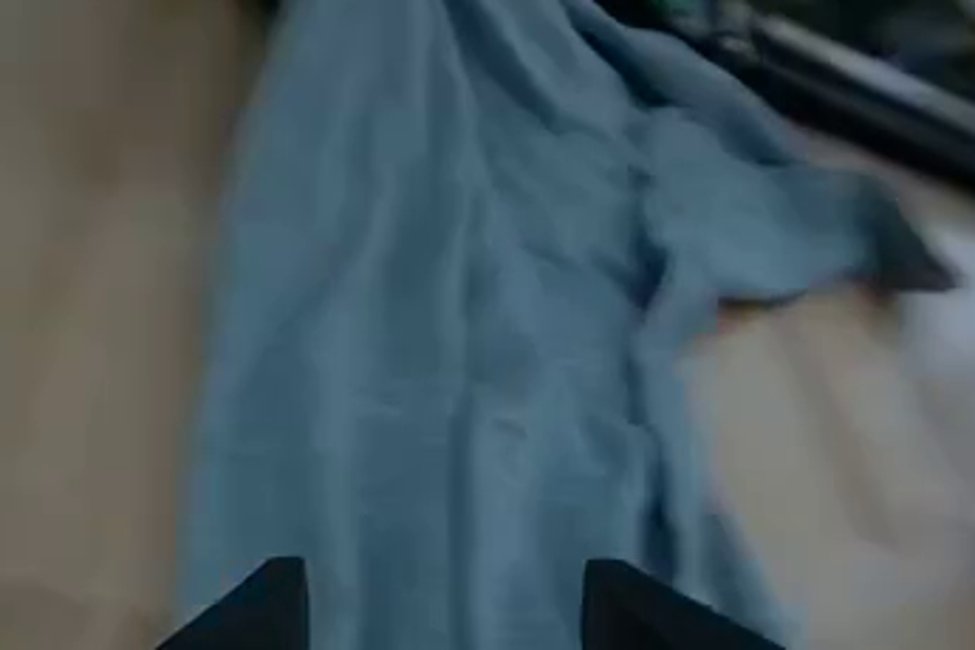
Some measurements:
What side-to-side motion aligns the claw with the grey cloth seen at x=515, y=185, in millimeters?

right: 44 mm

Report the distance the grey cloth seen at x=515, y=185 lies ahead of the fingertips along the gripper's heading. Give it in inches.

9.4 in

